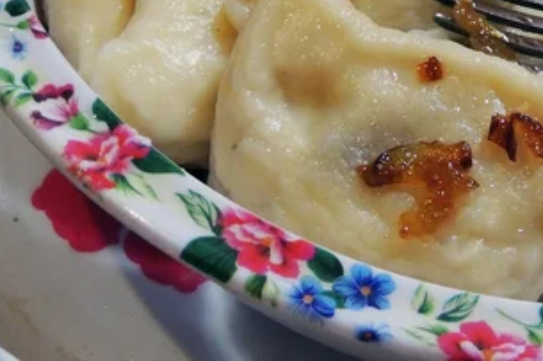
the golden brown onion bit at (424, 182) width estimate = 16 mm
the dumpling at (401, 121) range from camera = 304 mm
